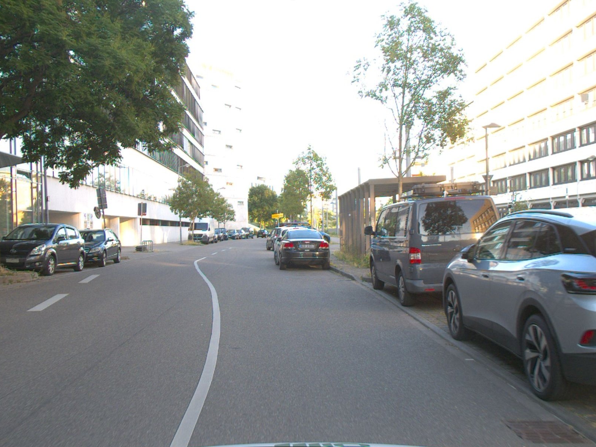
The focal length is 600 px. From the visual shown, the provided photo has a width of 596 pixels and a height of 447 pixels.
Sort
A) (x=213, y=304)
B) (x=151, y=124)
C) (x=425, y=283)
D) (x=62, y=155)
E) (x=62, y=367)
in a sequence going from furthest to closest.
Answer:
(x=62, y=155) > (x=151, y=124) > (x=213, y=304) > (x=425, y=283) > (x=62, y=367)

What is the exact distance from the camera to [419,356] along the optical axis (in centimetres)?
715

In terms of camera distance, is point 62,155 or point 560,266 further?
point 62,155

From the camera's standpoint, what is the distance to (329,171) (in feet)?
144

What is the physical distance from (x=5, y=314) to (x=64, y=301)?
186cm

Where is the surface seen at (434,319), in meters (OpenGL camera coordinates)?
(2.20, -1.48, -9.74)

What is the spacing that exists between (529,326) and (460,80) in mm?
11241

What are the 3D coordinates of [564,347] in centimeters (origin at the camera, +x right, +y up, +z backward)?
(219, -98, -499)

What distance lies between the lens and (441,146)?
16.9 meters

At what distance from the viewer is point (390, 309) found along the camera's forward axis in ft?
36.3

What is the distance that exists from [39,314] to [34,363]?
163 inches

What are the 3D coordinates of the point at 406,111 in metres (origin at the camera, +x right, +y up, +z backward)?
(2.81, 2.75, -15.56)

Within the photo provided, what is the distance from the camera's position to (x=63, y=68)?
44.6 ft

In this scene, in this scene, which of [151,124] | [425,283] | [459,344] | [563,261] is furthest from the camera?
[151,124]

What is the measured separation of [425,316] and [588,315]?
5.43m

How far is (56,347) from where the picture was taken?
7.60 metres

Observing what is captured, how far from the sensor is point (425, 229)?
1071 centimetres

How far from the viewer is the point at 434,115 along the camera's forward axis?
15.8 m

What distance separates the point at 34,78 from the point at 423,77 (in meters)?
11.1

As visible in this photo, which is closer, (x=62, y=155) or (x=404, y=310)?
(x=404, y=310)

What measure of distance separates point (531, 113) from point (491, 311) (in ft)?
228

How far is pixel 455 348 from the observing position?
771 cm

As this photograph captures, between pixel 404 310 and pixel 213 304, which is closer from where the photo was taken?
pixel 404 310
